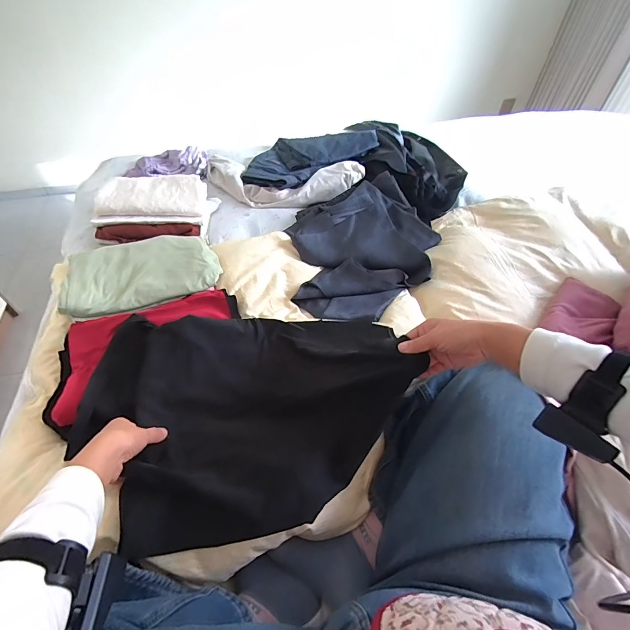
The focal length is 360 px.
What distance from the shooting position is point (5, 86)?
192.0 centimetres

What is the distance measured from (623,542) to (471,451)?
0.758 ft

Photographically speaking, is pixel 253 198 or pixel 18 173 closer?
pixel 253 198

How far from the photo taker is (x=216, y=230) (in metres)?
0.963

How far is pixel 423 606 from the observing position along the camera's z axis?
352 mm

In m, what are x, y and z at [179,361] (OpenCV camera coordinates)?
(-0.230, 0.079, 0.607)

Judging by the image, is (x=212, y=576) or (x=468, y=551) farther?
(x=212, y=576)

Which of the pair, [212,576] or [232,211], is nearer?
[212,576]

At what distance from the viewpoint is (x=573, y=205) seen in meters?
0.961

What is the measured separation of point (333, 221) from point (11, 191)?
2.233 meters

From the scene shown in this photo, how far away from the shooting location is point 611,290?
0.811 metres

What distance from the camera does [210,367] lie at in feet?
2.042

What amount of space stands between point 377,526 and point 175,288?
1.881ft

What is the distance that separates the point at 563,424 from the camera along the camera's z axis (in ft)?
1.225

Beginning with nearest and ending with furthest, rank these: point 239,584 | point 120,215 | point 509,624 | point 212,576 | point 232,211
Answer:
point 509,624 → point 212,576 → point 239,584 → point 120,215 → point 232,211

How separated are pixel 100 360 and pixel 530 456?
2.240 feet

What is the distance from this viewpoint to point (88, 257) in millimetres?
771

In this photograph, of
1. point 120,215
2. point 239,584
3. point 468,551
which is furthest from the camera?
point 120,215

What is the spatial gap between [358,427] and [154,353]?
0.352 meters

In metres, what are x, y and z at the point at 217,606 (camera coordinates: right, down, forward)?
(-0.122, 0.366, 0.450)

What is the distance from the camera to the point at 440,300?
0.775 m

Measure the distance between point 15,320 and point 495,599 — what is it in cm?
189.7

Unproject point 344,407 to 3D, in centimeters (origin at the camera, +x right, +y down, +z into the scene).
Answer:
(4.5, 13.9, 53.9)
